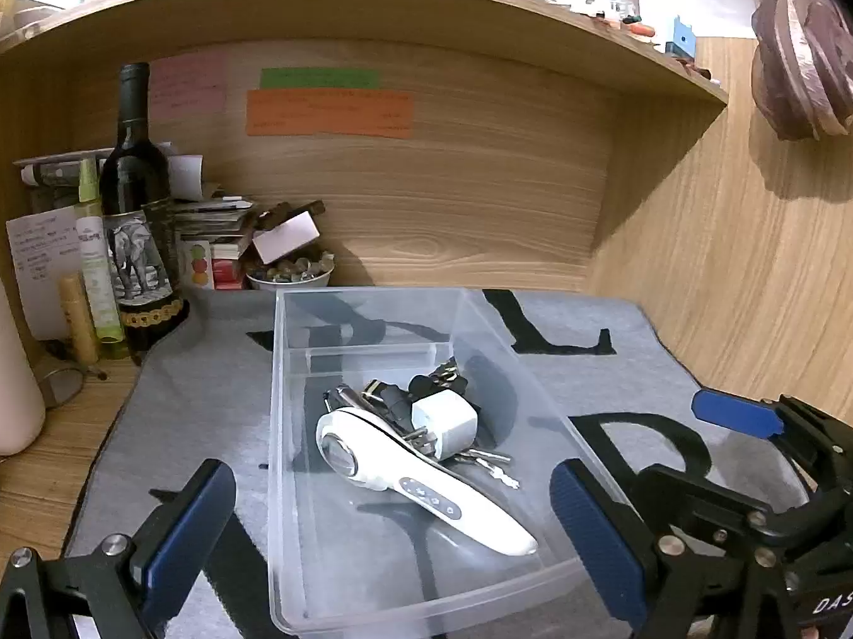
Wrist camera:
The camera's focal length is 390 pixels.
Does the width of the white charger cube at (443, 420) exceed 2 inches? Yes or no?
No.
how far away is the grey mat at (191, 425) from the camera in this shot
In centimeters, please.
Maybe 26.4 centimeters.
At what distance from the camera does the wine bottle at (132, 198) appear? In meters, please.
Somewhere near 0.250 meters.
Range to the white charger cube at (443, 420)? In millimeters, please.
Estimated at 236 millimeters.
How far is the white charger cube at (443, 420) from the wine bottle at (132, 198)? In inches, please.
Around 11.9 inches.
